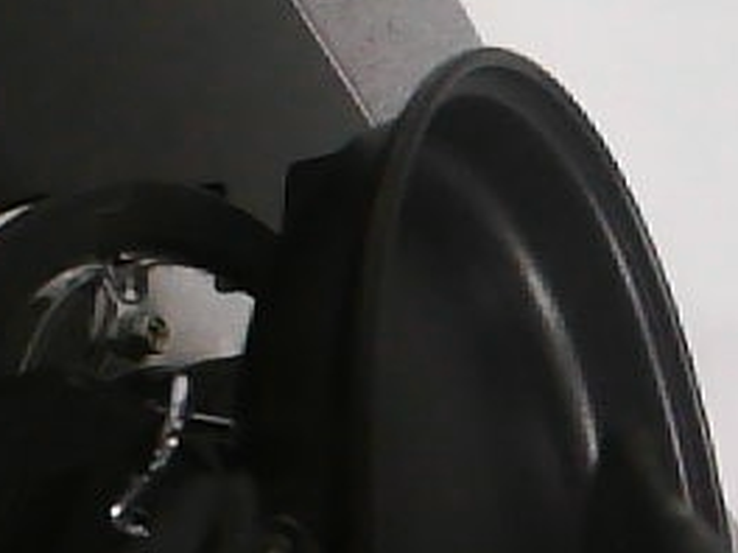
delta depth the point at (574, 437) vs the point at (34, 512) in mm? 85 mm
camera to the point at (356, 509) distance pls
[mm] 162 mm
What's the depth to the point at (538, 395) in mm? 294 mm
